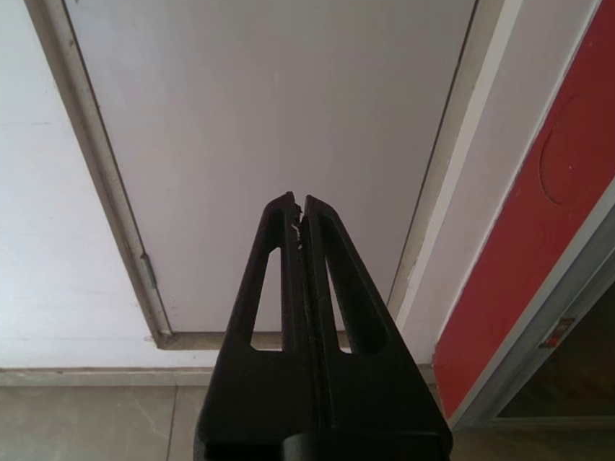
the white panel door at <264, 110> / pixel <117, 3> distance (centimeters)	24
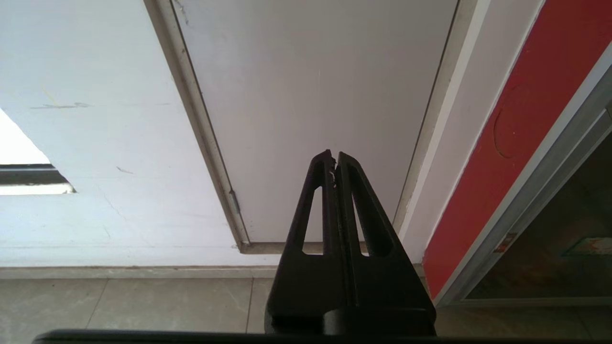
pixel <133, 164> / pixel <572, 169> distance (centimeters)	95
